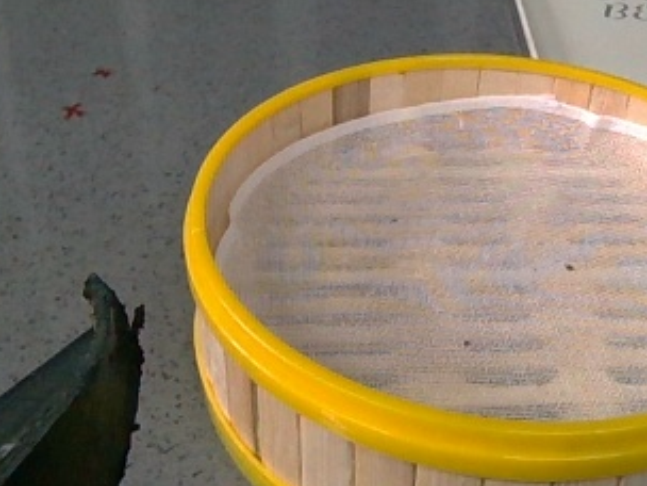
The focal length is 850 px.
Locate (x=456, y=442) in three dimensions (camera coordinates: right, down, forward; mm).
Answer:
(33, 49, 211)

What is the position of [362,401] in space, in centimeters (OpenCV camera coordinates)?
(1.0, 4.0, 22.0)

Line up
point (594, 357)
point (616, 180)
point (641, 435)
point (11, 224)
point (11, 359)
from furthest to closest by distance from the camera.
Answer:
1. point (11, 224)
2. point (616, 180)
3. point (11, 359)
4. point (594, 357)
5. point (641, 435)

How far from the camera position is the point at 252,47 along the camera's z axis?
1.775ft

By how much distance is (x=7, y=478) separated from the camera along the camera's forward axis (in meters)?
0.08

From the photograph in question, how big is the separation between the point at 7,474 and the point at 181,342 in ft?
0.85

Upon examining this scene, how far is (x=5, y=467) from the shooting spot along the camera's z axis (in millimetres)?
76

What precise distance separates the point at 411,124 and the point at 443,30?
207 millimetres

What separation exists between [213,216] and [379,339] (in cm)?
7.2

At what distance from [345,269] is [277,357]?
0.306 ft

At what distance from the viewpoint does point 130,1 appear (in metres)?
0.60

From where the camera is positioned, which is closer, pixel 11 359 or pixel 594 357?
pixel 594 357

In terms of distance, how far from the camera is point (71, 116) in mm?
471

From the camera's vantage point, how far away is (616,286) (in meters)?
0.31

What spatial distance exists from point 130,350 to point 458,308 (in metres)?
0.22

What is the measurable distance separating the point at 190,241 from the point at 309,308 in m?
0.05

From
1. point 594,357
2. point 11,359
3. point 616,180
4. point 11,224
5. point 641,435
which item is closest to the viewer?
point 641,435

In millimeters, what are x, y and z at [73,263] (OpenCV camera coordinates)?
(-104, 8, 371)

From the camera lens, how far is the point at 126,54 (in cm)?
53.2

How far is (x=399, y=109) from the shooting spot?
38.3cm

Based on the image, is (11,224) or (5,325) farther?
(11,224)

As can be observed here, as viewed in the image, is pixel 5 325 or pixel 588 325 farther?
pixel 5 325

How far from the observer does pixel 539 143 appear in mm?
379
